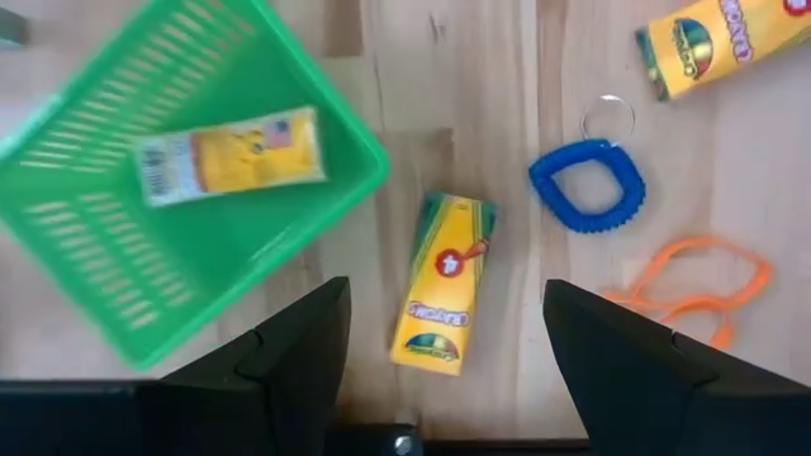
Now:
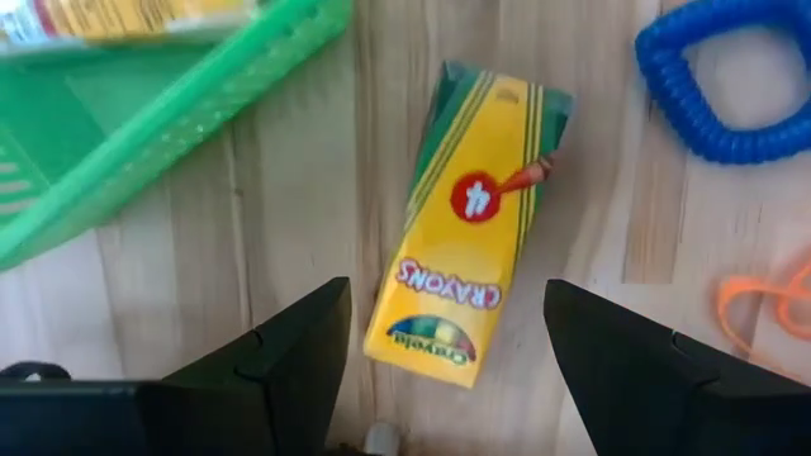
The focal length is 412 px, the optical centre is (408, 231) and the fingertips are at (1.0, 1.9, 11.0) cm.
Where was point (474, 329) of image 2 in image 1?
[456, 339]
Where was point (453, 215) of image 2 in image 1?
[437, 274]
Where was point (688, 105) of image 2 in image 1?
[559, 204]
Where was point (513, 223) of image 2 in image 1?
[472, 276]
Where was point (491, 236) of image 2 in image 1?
[460, 284]
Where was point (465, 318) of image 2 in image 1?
[450, 333]
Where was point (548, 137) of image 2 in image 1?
[486, 227]
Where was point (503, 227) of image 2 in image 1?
[467, 279]
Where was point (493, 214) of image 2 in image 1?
[460, 272]
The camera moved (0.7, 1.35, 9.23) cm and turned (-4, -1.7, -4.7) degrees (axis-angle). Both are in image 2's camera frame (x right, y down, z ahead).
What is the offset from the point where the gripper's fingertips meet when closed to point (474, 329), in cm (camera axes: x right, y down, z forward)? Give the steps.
In image 1: (456, 339)
Lens distortion: small
Without the rotation = (456, 339) rotated by (4, 1.7, 4.7) degrees = (460, 313)
Parallax in y = 313 − 329 = -16 px
Pixels from centre = 313 − 231 = 82 px
Depth = (focal length × move down − pixels from centre × move ahead) ÷ parallax = (412 × 1.35 − 82 × 9.23) ÷ (-16) = (556.2 − 756.86) ÷ (-16) = -200.66 ÷ (-16) = 12.5 cm
Right of the camera = (x − centre x) × depth ÷ focal length = (474 − 408) × 12.5 ÷ 412 = 2.0 cm
Down from the camera = (y − centre y) × depth ÷ focal length = (329 − 231) × 12.5 ÷ 412 = 3.0 cm
From the fingertips = (right, down, depth) − fingertips = (2.0, 3.0, 12.5) − (1.0, 1.9, 11.0) = (1.0, 1.1, 1.5) cm
Between the fingers? maybe
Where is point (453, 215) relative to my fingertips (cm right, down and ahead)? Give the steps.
In image 1: (437, 274)
Lens distortion: small
Without the rotation = (437, 274) rotated by (4, 1.7, 4.7) degrees = (447, 248)
Parallax in y = 248 − 215 = 33 px
Pixels from centre = 248 − 231 = 17 px
Depth = (focal length × move down − pixels from centre × move ahead) ÷ parallax = (412 × 1.35 − 17 × 9.23) ÷ 33 = (556.2 − 156.91) ÷ 33 = 399.29 ÷ 33 = 12.1 cm
Right of the camera = (x − centre x) × depth ÷ focal length = (453 − 408) × 12.1 ÷ 412 = 1.3 cm
Down from the camera = (y − centre y) × depth ÷ focal length = (215 − 231) × 12.1 ÷ 412 = -0.5 cm
From the fingertips = (right, down, depth) − fingertips = (1.3, -0.5, 12.1) − (1.0, 1.9, 11.0) = (0.3, -2.4, 1.1) cm
Between the fingers? no
